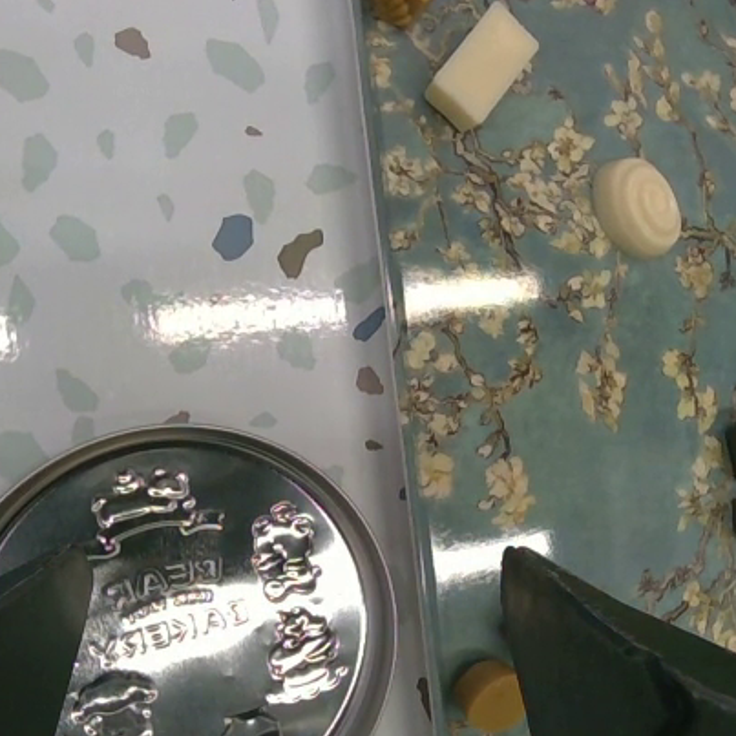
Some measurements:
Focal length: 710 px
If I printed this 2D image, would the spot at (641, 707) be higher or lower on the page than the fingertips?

lower

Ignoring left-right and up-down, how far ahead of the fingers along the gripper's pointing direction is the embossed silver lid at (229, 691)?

14 millimetres

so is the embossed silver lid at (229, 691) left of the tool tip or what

yes

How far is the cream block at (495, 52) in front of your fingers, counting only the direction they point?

165 millimetres

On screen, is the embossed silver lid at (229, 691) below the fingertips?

yes

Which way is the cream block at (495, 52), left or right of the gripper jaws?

right

